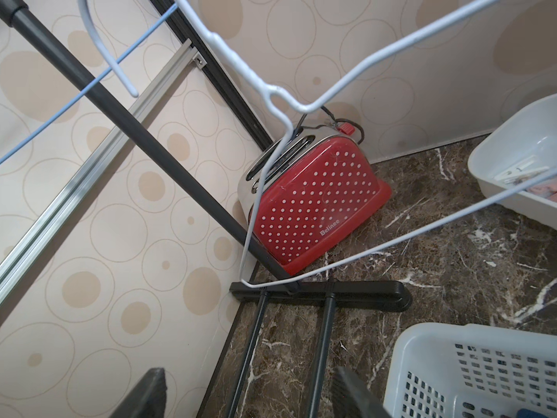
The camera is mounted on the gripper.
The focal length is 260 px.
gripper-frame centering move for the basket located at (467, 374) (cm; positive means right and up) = [24, -17]
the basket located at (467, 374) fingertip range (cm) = 32
